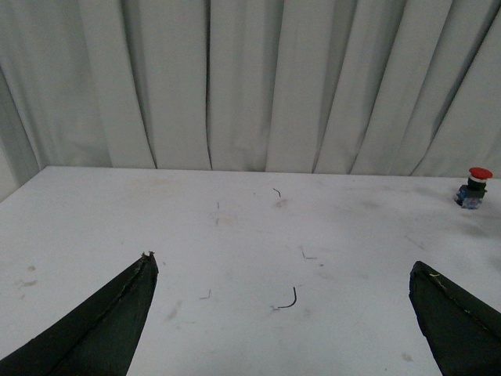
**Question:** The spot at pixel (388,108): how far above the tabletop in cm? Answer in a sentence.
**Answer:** Relative to the tabletop, the height of the spot at pixel (388,108) is 16.8 cm.

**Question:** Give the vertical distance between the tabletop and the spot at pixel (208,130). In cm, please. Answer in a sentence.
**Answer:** Relative to the tabletop, the height of the spot at pixel (208,130) is 10.2 cm.

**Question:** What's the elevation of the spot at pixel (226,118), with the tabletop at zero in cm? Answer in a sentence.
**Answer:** Relative to the tabletop, the height of the spot at pixel (226,118) is 13.3 cm.

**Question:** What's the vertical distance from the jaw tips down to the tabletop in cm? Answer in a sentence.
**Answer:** The tool tip's height over the tabletop is 25.4 cm.

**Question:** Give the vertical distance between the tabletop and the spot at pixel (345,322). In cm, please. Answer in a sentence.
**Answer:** Relative to the tabletop, the height of the spot at pixel (345,322) is 0.0 cm.

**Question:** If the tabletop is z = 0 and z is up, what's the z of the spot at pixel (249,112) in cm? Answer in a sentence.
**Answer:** Measured up from the tabletop, the spot at pixel (249,112) is at 14.6 cm.

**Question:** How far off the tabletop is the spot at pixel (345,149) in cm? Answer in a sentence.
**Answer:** The spot at pixel (345,149) is 7.1 cm above the tabletop.

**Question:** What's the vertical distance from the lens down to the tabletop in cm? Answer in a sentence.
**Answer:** The lens's height over the tabletop is 32.4 cm.

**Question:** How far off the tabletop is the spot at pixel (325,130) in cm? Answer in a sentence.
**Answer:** Relative to the tabletop, the height of the spot at pixel (325,130) is 11.5 cm.

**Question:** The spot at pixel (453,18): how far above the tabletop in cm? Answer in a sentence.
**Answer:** Relative to the tabletop, the height of the spot at pixel (453,18) is 32.2 cm.

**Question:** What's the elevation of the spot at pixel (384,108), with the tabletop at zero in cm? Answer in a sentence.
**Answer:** The spot at pixel (384,108) is 16.7 cm above the tabletop.

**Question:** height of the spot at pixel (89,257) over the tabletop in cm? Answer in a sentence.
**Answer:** Measured up from the tabletop, the spot at pixel (89,257) is at 0.0 cm.

